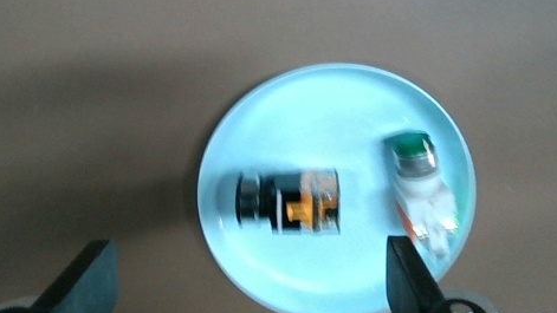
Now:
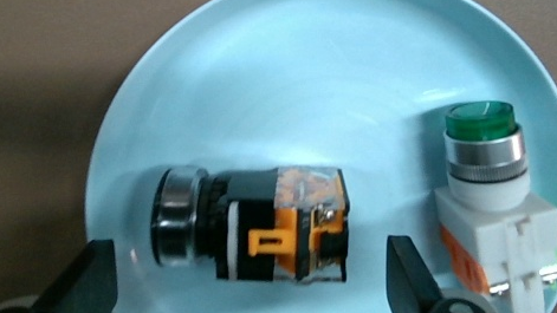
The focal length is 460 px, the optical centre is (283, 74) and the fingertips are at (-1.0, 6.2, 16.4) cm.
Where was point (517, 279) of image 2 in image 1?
[432, 230]
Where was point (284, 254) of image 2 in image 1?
[306, 220]
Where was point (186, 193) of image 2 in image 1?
[253, 187]
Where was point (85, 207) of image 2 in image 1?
[197, 193]
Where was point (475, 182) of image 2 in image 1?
[409, 178]
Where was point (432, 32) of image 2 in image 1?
[385, 92]
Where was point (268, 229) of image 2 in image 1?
[297, 207]
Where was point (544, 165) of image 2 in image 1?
[449, 163]
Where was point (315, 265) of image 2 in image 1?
[323, 225]
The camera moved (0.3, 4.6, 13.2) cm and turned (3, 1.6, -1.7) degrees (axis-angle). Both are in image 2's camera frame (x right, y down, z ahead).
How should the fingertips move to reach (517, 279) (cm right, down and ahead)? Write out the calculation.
Match in image 1: (432, 230)
Lens distortion: small
With the camera's turn undone = (432, 230) rotated by (-3, -1.6, 1.7) degrees = (416, 260)
Parallax in x = 416 - 517 = -101 px
Pixels from centre = 416 - 283 = 133 px
Depth = (focal length * move right - pixels from centre * move ahead) / parallax = (460 * 0.3 - 133 * 13.2) / (-101) = (138 - 1755.6) / (-101) = -1617.6 / (-101) = 16.0 cm
Right of the camera: about 8.3 cm
Down from the camera: about 7.2 cm
Offset = (right, down, depth) - fingertips = (8.3, 7.2, 16.0) - (-1.0, 6.2, 16.4) = (9.3, 1.0, -0.4) cm
Would closing now pinch that exact spot? no
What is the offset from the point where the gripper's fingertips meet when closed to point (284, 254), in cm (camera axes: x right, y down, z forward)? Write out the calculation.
Match in image 1: (306, 220)
Lens distortion: small, but the parallax is too slight for a reliable depth
Depth: about 15.1 cm
Right of the camera = (x - centre x) * depth / focal length = (284 - 283) * 15.1 / 460 = 0.0 cm
Down from the camera = (y - centre y) * depth / focal length = (254 - 74) * 15.1 / 460 = 5.9 cm
Offset = (right, down, depth) - fingertips = (0.0, 5.9, 15.1) - (-1.0, 6.2, 16.4) = (1.0, -0.3, -1.3) cm
Would closing now pinch that exact spot? yes
